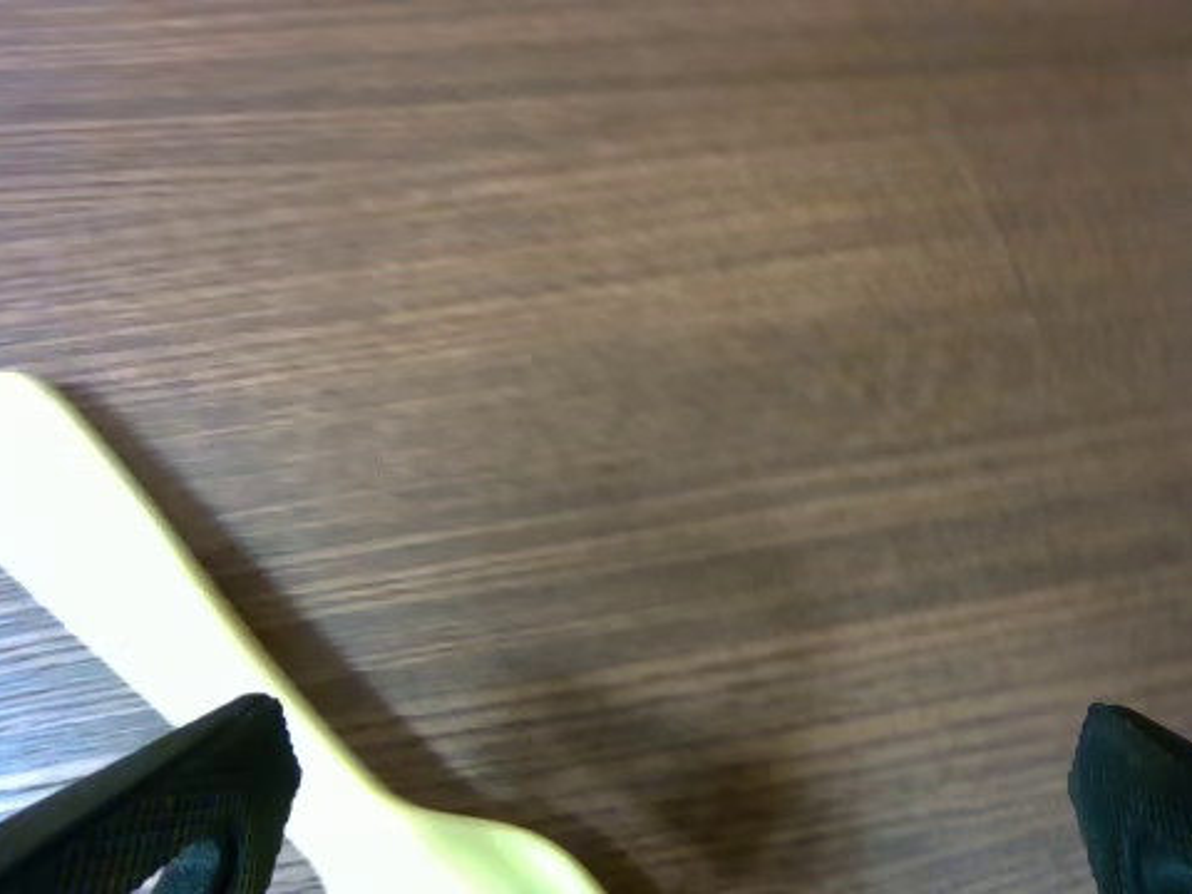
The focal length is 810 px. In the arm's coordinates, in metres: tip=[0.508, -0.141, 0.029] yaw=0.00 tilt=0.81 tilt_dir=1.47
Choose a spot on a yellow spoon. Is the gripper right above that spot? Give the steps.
Yellow spoon: at (13, 468)
Where the gripper would land: (657, 747)
Gap right in the picture ~ -0.108 m
Gap up in the picture ~ 0.042 m
Picture right, in the arm's axes = (cos(yaw), sin(yaw)) = (cos(0.00), sin(0.00)) = (1.000, 0.000)
Picture up, in the arm's axes = (-sin(yaw), cos(yaw)) = (0.000, 1.000)
Move = gap right * picture right + gap up * picture up = -0.108 * (1.000, 0.000) + 0.042 * (0.000, 1.000) = (-0.108, 0.042) m
New position = tip + move = (0.508, -0.141) + (-0.108, 0.042) = (0.400, -0.099) m
Length of the move = sqrt((-0.108)**2 + 0.042**2) = 0.116 m
Lined up (within 0.02 m)? 0.116 >= 0.02, so no
